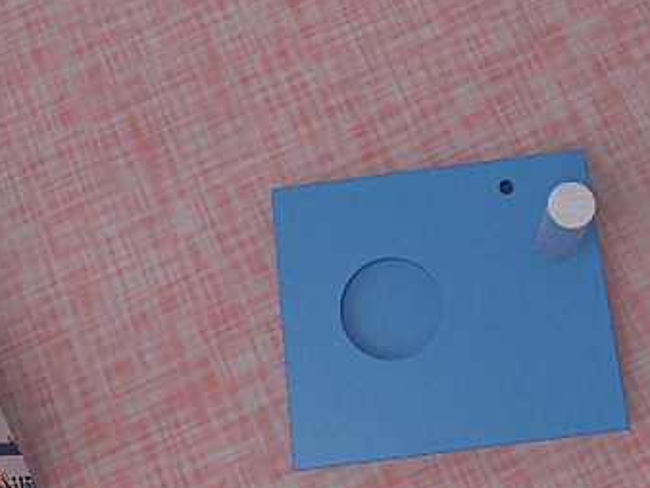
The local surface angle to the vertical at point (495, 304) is 90°.
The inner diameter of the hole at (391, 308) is 3 cm.
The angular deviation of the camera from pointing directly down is 13°.
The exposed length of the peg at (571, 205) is 6 cm.
